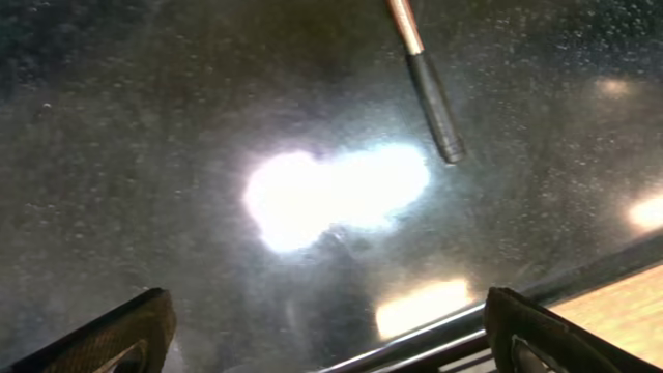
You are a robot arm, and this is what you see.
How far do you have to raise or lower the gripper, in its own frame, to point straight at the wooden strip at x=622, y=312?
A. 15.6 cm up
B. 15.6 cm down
B. 15.6 cm down
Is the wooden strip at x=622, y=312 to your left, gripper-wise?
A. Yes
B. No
B. No
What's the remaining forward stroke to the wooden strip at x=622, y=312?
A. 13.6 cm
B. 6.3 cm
A. 13.6 cm
